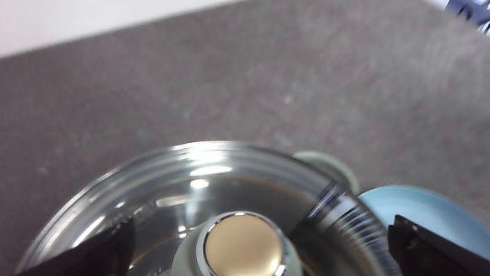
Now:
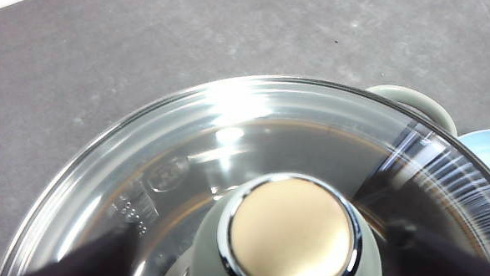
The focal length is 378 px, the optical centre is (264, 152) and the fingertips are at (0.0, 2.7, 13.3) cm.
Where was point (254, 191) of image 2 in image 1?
[222, 221]
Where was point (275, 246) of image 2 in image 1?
[234, 256]
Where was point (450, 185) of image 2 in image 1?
[359, 232]
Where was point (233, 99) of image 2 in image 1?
[196, 159]
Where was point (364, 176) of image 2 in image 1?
[296, 221]
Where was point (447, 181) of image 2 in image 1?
[357, 230]
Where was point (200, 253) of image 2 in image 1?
[180, 265]
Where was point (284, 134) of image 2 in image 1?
[234, 186]
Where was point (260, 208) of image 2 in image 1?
[225, 232]
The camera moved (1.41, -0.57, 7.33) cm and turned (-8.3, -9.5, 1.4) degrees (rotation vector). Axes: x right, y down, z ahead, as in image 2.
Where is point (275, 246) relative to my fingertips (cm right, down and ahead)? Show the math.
In image 1: (234, 256)
Lens distortion: small
Corrected for the turn = (234, 256) rotated by (8.3, 9.5, -1.4) degrees = (299, 199)
Disparity in y = 199 - 246 = -47 px
Pixels from centre = 199 - 152 = 47 px
Depth = (focal length × move down - pixels from centre × move ahead) / disparity = (378 × (-0.57) - 47 × 7.33) / (-47) = (-215.46 - 344.51) / (-47) = -559.97 / (-47) = 11.9 cm
Right of the camera = (x - centre x) × depth / focal length = (275 - 264) × 11.9 / 378 = 0.3 cm
Down from the camera = (y - centre y) × depth / focal length = (246 - 152) × 11.9 / 378 = 3.0 cm
From the fingertips = (right, down, depth) - fingertips = (0.3, 3.0, 11.9) - (0.0, 2.7, 13.3) = (0.3, 0.3, -1.4) cm
Would the fingertips close on that exact spot? yes
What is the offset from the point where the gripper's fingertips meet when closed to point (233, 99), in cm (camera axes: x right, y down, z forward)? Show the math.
In image 1: (196, 159)
Lens distortion: small
Corrected for the turn = (196, 159) rotated by (8.3, 9.5, -1.4) degrees = (259, 105)
Disparity in x = 259 - 233 = 26 px
Pixels from centre = 259 - 264 = -5 px
Depth = (focal length × move right - pixels from centre × move ahead) / disparity = (378 × 1.41 - (-5) × 7.33) / 26 = (532.98 - (-36.65)) / 26 = 569.63 / 26 = 21.9 cm
Right of the camera = (x - centre x) × depth / focal length = (233 - 264) × 21.9 / 378 = -1.8 cm
Down from the camera = (y - centre y) × depth / focal length = (99 - 152) × 21.9 / 378 = -3.1 cm
From the fingertips = (right, down, depth) - fingertips = (-1.8, -3.1, 21.9) - (0.0, 2.7, 13.3) = (-1.8, -5.8, 8.6) cm
Would the fingertips close on that exact spot? no
